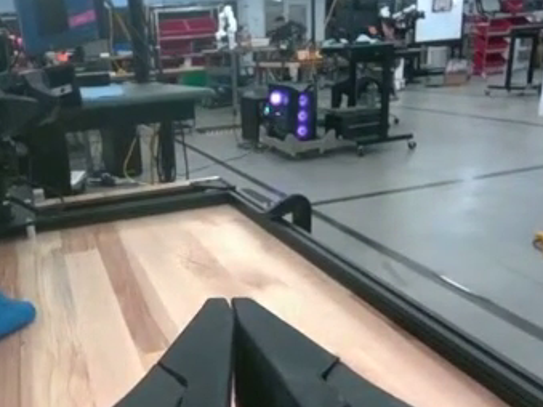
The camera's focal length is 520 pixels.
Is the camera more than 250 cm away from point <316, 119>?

Yes.

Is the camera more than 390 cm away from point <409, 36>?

Yes.

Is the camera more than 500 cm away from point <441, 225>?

No.

